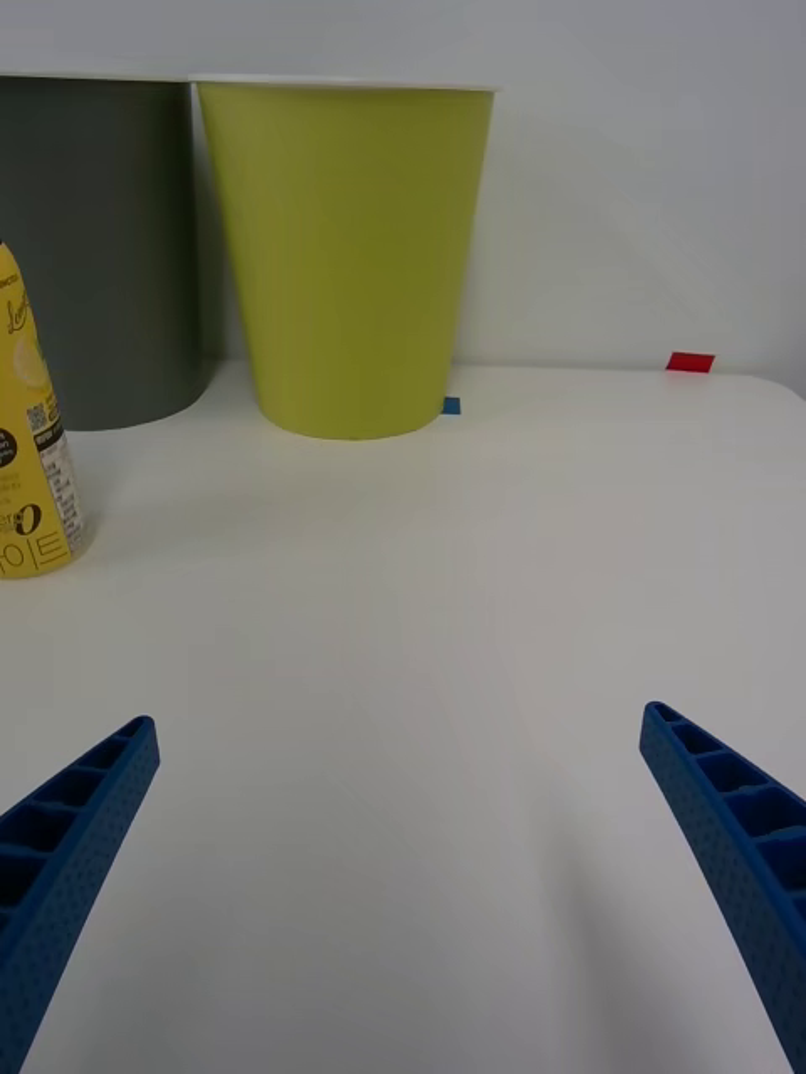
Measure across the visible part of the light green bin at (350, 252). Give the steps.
Physical size ≈ 22.2 cm
Edges: (327, 436), (344, 87)
Apparent size = √((344 - 327)² + (436 - 87)²) = 349 px
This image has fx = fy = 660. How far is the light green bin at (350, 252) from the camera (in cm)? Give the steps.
Distance from the camera = focal length × physical size / apparent size = 660 × 22.2 / 349 = 42.0 cm
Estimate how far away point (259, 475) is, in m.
0.452
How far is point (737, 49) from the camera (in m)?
0.508
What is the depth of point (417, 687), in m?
0.296
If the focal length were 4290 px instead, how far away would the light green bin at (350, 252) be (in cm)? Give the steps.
Distance from the camera = focal length × physical size / apparent size = 4290 × 22.2 / 349 = 272.9 cm
